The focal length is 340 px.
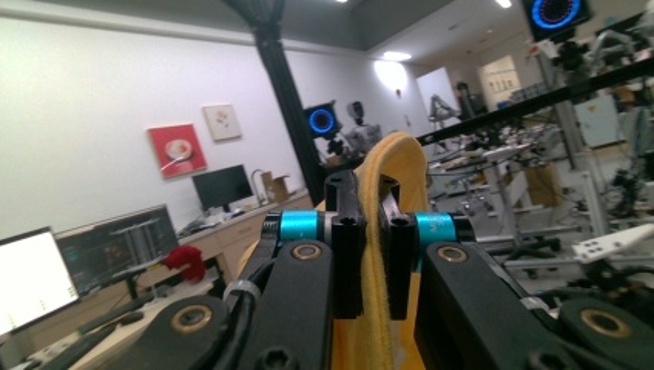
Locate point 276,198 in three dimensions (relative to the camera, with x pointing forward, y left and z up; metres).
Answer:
(3.553, 0.534, -0.141)

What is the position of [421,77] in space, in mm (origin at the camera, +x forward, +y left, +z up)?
(6470, -1831, 2073)

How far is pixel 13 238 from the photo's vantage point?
1.372 metres

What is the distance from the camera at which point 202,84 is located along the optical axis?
3.772 meters

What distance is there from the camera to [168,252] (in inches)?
72.06

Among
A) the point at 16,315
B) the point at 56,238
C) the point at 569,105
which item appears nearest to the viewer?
the point at 16,315

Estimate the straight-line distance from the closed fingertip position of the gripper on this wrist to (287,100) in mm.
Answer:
1481

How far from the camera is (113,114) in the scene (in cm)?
303.8

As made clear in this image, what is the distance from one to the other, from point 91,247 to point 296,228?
193.9 centimetres

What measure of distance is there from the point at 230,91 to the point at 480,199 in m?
3.163

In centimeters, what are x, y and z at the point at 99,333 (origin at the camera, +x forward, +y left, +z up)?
(140.5, 96.5, -63.1)

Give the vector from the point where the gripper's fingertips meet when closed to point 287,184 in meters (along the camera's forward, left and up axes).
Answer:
(4.136, 0.511, 0.014)

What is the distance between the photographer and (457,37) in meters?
5.970

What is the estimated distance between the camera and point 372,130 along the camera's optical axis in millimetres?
3782

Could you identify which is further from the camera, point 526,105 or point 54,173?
point 54,173

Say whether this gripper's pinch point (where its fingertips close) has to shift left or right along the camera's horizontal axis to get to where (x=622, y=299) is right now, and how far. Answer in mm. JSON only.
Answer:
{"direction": "right", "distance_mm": 298}

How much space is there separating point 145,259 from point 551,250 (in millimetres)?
2434

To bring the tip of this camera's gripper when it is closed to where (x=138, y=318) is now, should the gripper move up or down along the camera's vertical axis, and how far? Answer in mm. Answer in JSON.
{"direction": "down", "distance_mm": 586}

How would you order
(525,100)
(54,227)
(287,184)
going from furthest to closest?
(287,184), (54,227), (525,100)

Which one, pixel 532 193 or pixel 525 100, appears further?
pixel 532 193

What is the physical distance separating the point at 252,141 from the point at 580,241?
10.883ft

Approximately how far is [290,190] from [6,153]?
102.78 inches

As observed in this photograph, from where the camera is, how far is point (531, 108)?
0.994 metres

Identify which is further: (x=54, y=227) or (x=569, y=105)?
(x=54, y=227)

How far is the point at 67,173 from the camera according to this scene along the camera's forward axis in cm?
268.5

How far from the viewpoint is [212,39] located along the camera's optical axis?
157.67 inches

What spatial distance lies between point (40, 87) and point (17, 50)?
0.314 m
